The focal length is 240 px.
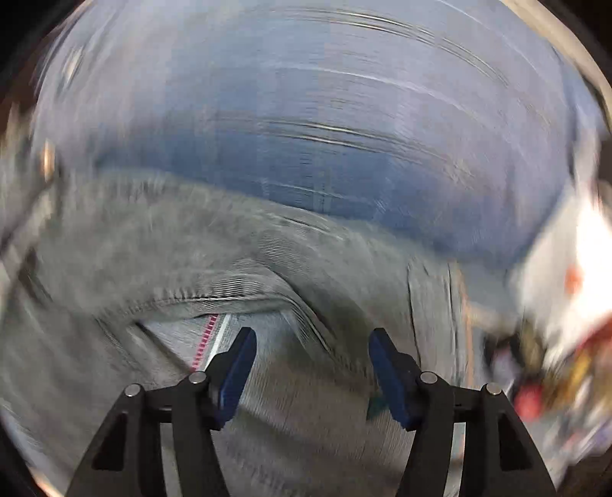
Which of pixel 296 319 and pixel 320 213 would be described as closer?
pixel 296 319

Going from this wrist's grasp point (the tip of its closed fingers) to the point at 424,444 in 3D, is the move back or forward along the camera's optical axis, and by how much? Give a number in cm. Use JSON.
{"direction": "back", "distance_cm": 8.1}

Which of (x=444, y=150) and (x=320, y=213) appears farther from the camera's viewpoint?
(x=320, y=213)

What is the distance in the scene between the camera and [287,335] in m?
0.195

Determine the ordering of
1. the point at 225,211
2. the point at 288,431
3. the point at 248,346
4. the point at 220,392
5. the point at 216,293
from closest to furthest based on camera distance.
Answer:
the point at 220,392
the point at 248,346
the point at 288,431
the point at 216,293
the point at 225,211

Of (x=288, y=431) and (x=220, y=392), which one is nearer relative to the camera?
(x=220, y=392)

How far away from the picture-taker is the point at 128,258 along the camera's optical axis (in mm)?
194

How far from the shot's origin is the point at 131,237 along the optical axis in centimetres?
21.6

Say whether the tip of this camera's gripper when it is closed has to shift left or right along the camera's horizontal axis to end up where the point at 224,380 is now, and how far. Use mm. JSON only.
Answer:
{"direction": "left", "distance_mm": 33}

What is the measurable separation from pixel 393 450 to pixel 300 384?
0.102m

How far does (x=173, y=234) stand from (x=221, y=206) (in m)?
0.078

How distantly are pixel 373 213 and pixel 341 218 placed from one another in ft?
0.157

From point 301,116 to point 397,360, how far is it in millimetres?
277

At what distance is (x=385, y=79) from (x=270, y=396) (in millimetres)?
346

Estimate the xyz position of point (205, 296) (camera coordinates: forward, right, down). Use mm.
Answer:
(192, -90, 28)

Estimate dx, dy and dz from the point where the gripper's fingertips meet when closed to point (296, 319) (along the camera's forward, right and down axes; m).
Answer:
(0.071, -0.012, 0.011)

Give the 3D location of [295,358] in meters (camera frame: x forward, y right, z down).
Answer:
(0.186, -0.011, 0.078)

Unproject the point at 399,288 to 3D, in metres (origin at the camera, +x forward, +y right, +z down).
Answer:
(0.239, 0.097, 0.025)

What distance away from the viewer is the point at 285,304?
0.203 meters

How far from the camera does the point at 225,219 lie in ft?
0.874

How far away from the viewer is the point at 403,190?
0.292 m

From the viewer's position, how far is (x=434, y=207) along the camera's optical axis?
29.9 centimetres

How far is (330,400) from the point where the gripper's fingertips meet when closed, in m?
0.085

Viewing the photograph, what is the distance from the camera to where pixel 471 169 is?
0.823 ft

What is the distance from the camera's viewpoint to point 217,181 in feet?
1.042

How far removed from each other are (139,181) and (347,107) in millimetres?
329

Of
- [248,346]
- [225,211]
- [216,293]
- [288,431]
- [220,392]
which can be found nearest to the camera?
[220,392]
